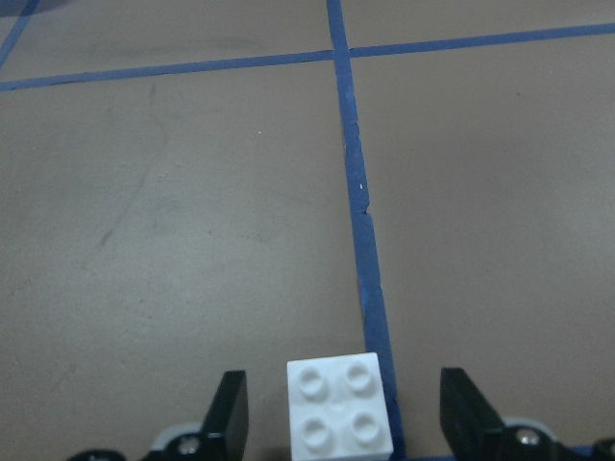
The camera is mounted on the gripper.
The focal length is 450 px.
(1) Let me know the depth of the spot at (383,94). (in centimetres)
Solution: about 26.0 cm
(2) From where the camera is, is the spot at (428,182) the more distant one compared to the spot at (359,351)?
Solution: yes
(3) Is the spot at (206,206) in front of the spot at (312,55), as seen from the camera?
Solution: yes
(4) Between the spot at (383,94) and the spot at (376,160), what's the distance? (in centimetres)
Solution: about 5.2 cm
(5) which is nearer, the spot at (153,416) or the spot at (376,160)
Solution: the spot at (153,416)
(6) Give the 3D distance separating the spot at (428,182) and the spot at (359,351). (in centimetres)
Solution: about 9.3 cm
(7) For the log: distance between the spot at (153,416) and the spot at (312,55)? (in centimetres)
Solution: about 22.6 cm
